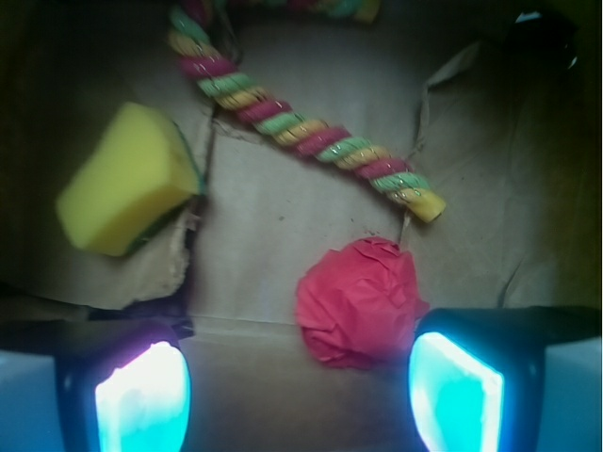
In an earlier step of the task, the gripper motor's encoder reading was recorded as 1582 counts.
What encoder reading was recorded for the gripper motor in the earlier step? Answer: The recorded encoder reading was 1582 counts.
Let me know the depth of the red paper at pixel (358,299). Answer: 11.6 cm from the camera.
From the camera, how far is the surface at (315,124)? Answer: Close to 14.5 cm.
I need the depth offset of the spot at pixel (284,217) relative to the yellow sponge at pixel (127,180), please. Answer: The gap is 4.1 cm.
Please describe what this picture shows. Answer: The picture shows a yellow sponge, a multicoloured twisted rope and a crumpled red ball lying on a worn brown cardboard surface, with a dark object in the upper right corner and brightly lit gripper fingers at the lower edge.
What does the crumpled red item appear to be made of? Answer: It appears to be made of paper.
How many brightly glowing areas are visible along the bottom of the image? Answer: There are two brightly glowing areas.
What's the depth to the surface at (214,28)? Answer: Close to 14.2 cm.
